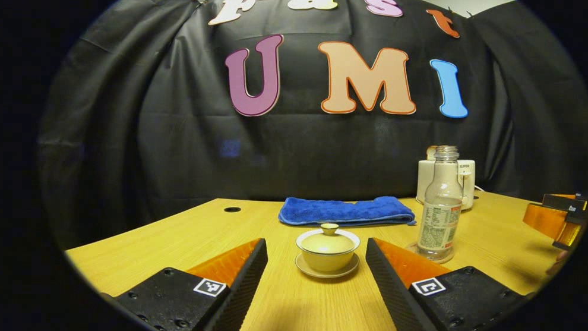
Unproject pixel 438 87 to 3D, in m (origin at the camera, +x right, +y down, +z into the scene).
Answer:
(0.552, -0.349, 0.522)

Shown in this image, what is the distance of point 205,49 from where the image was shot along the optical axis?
0.643 m

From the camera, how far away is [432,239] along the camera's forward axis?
20.3 cm

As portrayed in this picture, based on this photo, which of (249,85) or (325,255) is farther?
(249,85)

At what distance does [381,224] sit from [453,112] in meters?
0.577

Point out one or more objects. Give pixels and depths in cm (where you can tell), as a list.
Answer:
- lidded teacup (328, 249): 21.6 cm
- wooden table (304, 322)

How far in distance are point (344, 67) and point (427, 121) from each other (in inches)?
15.03

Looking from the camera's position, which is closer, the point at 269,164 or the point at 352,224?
the point at 352,224

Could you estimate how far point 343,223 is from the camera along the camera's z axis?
0.402 m

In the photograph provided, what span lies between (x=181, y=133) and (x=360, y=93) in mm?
688

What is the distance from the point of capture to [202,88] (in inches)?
25.80

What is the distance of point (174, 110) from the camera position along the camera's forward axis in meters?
0.619

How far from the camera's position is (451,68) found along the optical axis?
0.478 meters

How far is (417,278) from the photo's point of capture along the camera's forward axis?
70 millimetres

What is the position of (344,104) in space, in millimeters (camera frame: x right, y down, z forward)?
(162, -229, 578)

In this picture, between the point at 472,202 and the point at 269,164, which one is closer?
the point at 472,202

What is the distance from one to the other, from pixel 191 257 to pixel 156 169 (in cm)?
50.4

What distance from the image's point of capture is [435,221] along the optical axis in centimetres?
20.1
